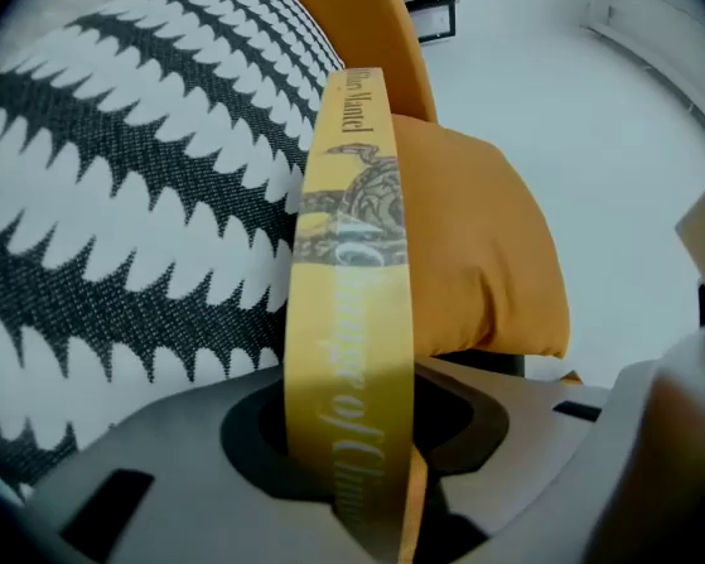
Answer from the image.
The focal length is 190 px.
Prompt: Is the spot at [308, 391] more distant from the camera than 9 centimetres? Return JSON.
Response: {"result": false}

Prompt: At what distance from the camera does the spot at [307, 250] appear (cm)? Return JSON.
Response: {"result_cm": 7.9}

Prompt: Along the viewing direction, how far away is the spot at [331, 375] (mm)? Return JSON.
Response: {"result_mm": 69}

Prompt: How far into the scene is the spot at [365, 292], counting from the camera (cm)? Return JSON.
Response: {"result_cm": 7.6}

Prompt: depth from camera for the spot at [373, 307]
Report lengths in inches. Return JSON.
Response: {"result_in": 3.0}

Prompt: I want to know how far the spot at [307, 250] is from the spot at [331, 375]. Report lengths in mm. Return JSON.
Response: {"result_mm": 51}

